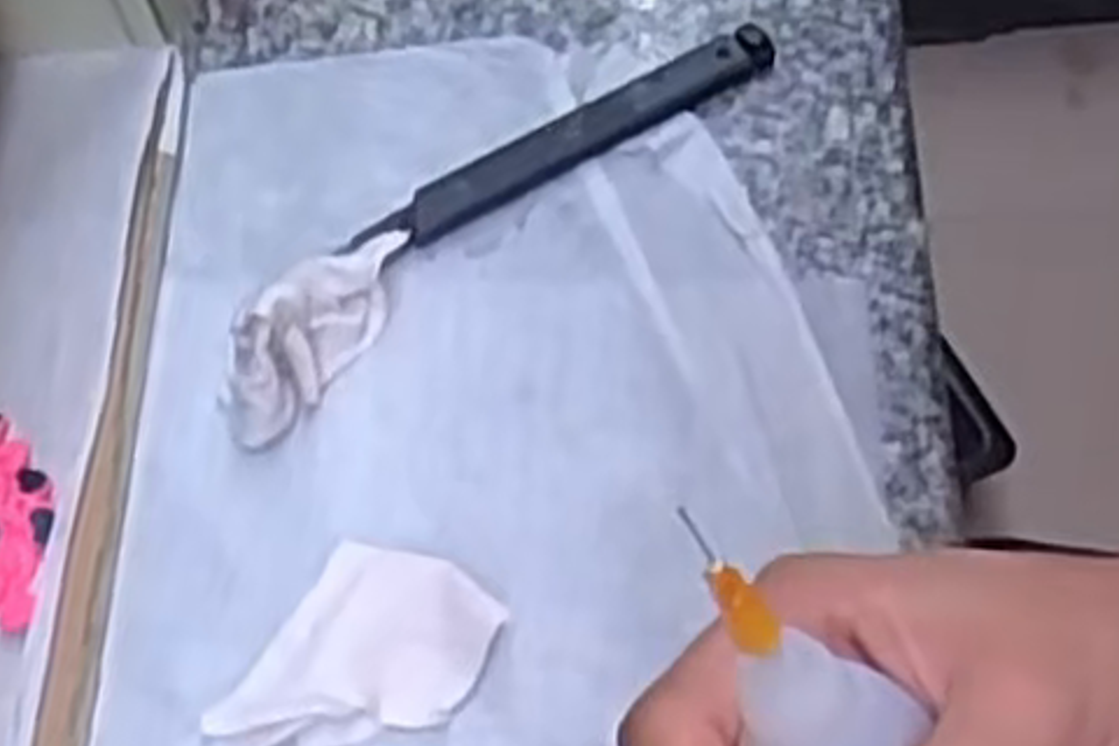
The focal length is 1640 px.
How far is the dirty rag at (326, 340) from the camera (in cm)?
43.9
